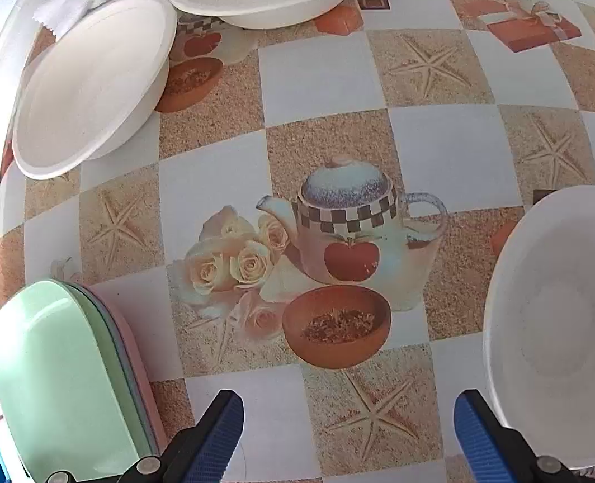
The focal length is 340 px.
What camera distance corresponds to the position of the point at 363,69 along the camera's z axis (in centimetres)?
17.1

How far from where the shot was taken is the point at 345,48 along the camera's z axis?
0.174 m

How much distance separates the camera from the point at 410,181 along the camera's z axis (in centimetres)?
16.4

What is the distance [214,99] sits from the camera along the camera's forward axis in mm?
185

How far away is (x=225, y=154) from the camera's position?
17.7 centimetres

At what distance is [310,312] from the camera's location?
165 millimetres

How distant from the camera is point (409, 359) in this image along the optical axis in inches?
6.09

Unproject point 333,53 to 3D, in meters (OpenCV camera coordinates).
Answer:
(0.016, -0.108, 0.175)

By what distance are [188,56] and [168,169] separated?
0.084 m

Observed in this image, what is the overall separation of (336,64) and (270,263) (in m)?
0.115

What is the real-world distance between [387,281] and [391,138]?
73 mm

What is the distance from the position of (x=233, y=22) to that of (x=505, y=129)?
0.174 meters

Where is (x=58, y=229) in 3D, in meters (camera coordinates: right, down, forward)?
(-0.160, -0.016, 0.190)

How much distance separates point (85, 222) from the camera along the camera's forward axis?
0.188 meters

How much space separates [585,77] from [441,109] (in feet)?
0.388

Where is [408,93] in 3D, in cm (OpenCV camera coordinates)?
(5.6, -8.2, 16.7)

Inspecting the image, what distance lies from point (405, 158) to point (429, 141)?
1.6 centimetres

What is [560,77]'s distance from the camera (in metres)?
0.153
